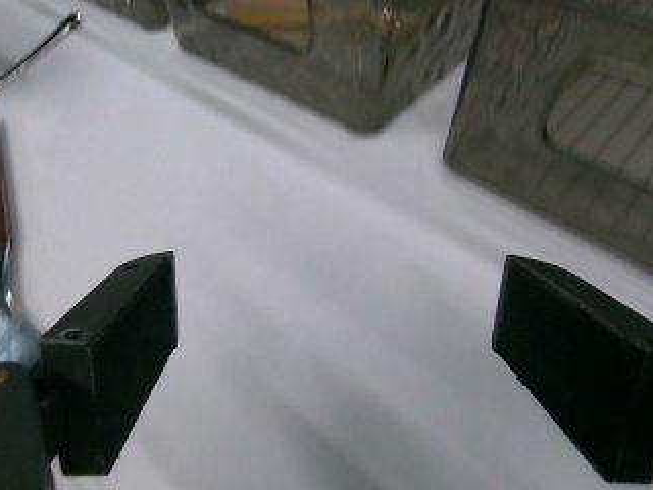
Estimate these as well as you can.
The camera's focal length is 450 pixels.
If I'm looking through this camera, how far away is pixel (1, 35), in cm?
29.0 centimetres

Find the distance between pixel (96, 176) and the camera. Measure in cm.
20.1 centimetres

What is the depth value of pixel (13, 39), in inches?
11.3 inches

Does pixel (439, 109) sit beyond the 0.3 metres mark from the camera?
nope

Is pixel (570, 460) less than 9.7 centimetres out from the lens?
nope

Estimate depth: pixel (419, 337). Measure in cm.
15.0 centimetres

